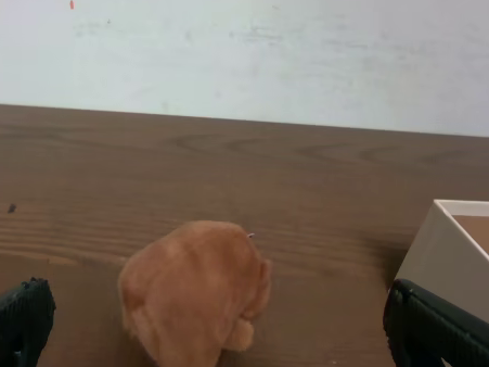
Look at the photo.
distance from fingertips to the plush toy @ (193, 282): 12.3 centimetres
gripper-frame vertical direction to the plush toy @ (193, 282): down
